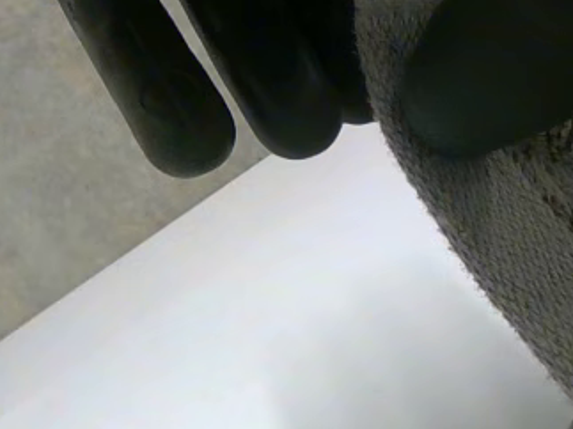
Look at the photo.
From where the picture was taken, point column 54, row 29 is about 22.9 inches away.
The estimated distance from point column 4, row 270 to point column 430, row 311 is 17.8 inches.
Point column 103, row 364 sits 18.3 inches from the camera.
In the real scene, point column 103, row 364 and point column 61, row 383 are separated by 1.5 inches, point to point.
The nearer to the camera, of point column 45, row 82 and point column 61, row 383, is point column 61, row 383.
The scene depth at point column 220, row 417 is 13.1 inches.
From the lens, point column 4, row 270 is about 25.1 inches away.
